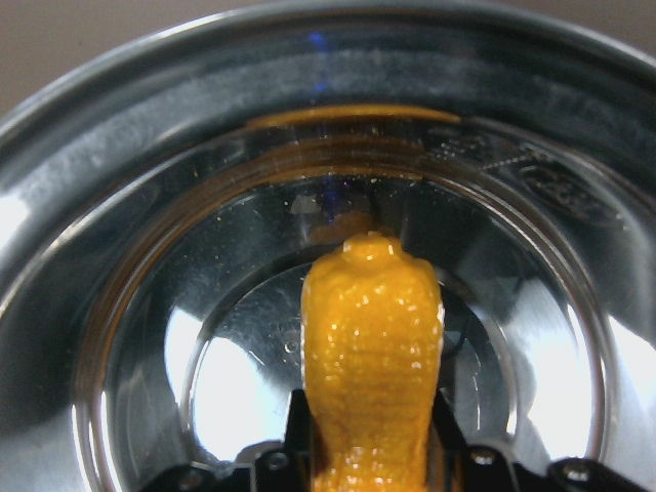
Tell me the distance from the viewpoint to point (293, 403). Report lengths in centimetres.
about 14.6 cm
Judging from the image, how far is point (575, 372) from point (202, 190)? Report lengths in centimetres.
about 15.8 cm
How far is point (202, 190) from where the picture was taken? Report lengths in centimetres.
about 17.4 cm
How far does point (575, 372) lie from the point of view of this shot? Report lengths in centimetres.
about 18.4 cm
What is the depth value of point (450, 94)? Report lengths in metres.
about 0.152 m
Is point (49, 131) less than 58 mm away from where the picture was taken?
no
